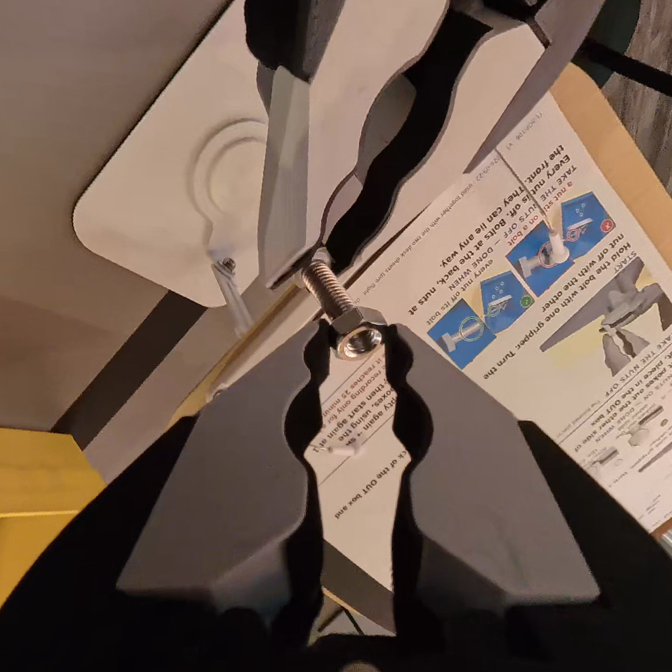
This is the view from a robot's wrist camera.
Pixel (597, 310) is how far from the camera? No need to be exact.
0.29 m.

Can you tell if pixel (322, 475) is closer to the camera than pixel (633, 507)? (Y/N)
Y.

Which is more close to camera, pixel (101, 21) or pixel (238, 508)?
Pixel (238, 508).

